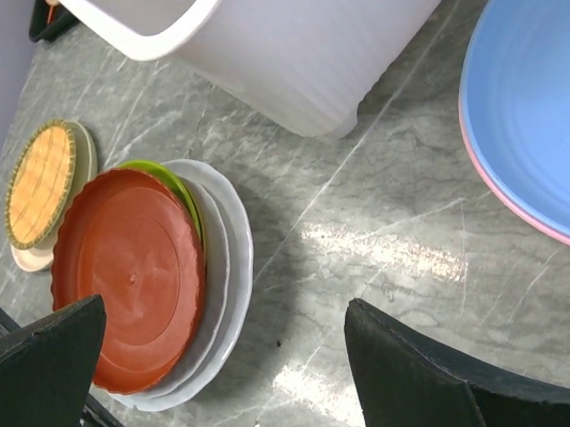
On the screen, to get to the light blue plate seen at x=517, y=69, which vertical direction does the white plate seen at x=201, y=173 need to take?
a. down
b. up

b

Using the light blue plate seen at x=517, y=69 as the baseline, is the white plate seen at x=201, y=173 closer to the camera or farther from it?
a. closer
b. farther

b

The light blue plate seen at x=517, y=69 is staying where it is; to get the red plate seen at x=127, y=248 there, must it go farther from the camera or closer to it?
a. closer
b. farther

a

